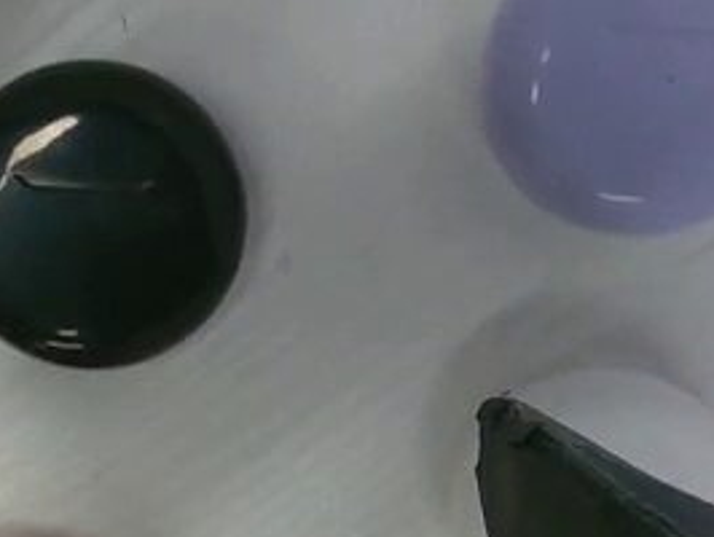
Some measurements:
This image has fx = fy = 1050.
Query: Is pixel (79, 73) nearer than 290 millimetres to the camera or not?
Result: yes
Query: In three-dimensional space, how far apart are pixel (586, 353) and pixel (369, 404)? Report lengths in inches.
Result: 1.5
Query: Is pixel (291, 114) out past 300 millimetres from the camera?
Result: no
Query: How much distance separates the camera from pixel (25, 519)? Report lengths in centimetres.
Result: 17.9
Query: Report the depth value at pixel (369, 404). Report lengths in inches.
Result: 7.3
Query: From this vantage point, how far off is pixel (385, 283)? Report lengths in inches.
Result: 7.2
